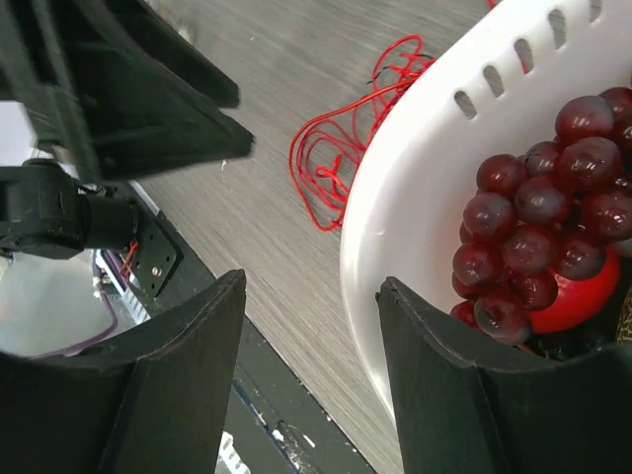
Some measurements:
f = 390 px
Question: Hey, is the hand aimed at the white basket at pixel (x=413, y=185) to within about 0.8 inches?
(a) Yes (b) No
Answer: b

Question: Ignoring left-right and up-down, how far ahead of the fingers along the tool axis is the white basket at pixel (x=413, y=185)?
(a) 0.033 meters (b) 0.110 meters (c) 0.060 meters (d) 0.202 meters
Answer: a

